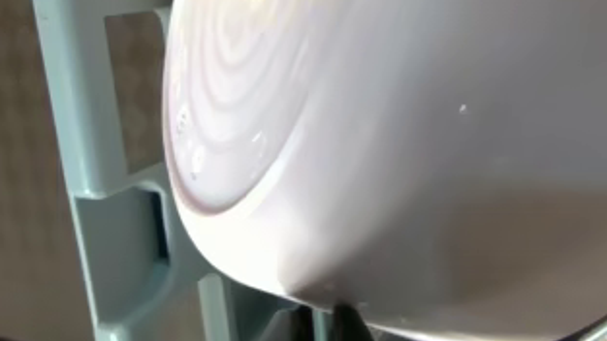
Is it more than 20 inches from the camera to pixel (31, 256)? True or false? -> False.
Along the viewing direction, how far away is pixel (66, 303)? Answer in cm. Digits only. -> 30.5
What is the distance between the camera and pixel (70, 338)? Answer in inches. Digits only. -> 12.3
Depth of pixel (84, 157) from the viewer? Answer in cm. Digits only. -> 13.2
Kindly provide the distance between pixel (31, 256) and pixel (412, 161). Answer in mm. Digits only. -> 271
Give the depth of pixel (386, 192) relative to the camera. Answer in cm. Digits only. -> 8.4
